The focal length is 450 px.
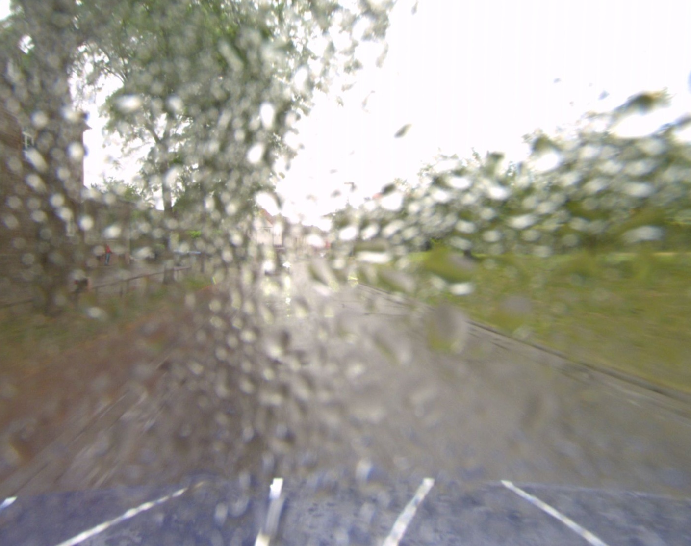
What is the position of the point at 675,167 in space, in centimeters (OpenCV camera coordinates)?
(731, -244, 1136)

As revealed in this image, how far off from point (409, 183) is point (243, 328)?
16.0 meters

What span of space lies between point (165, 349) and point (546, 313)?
8015mm

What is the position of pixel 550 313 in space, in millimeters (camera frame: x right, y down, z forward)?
(4251, 849, 10457)

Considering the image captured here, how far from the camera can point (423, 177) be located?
20744mm

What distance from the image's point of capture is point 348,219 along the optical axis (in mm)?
36773

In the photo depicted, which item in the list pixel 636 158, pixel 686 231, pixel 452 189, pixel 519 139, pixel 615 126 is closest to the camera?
pixel 615 126

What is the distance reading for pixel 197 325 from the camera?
9721 mm

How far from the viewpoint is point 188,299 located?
1470 cm

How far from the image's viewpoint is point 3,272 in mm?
18958

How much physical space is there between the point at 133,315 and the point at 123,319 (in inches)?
24.9

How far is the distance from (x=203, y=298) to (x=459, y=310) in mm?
8412

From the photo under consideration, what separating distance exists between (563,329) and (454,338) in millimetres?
2117

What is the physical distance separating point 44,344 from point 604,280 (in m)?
12.1

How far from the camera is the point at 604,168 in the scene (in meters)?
11.5

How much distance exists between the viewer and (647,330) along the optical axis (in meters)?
8.13

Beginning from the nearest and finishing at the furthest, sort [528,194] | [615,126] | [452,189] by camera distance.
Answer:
[615,126] → [528,194] → [452,189]

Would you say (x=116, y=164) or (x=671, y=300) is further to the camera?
(x=116, y=164)

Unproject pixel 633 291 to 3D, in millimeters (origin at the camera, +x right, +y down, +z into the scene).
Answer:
(5857, 349, 10430)

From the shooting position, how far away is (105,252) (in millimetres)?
31176

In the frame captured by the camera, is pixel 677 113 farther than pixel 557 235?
No

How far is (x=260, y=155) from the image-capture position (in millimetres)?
18675

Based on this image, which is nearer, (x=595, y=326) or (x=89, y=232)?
(x=595, y=326)
